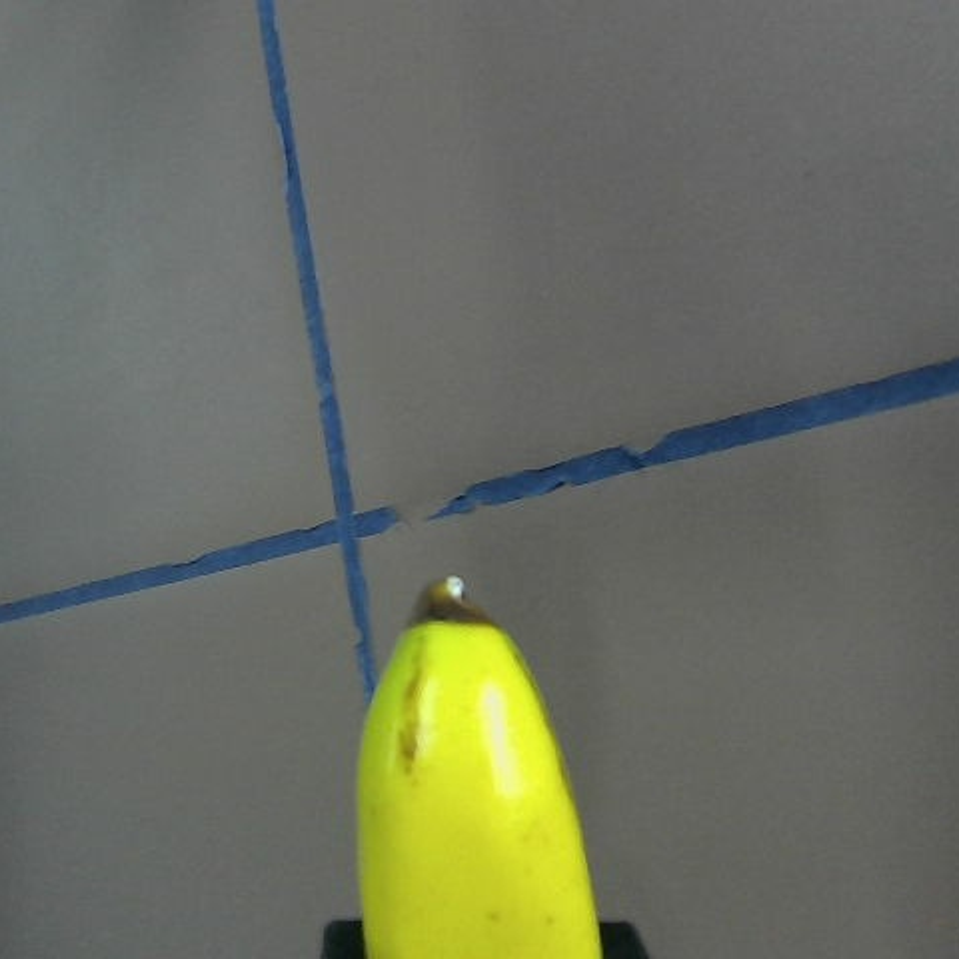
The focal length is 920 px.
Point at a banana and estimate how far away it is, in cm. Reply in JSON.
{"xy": [472, 858], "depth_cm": 12.3}
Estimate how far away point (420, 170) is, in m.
0.38
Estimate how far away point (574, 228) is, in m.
0.34
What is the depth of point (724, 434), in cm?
30.4
